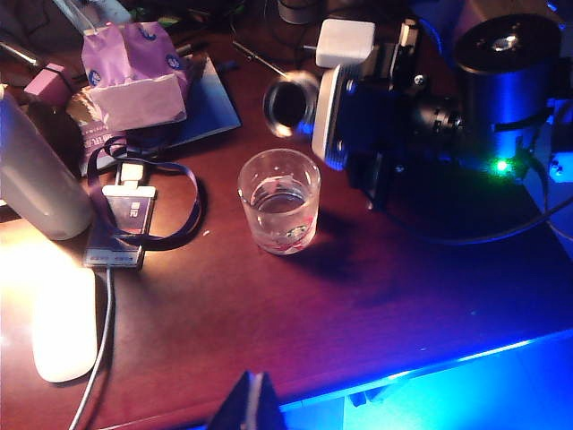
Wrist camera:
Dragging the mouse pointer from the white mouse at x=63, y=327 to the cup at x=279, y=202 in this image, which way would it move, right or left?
Right
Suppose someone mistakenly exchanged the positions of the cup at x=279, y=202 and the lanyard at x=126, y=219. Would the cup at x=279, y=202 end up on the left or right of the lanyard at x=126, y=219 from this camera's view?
Left
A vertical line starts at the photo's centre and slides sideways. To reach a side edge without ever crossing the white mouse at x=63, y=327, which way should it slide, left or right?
Right
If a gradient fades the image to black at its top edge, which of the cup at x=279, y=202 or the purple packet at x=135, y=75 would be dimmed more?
The purple packet
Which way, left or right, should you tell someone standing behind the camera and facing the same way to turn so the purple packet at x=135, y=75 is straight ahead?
Left
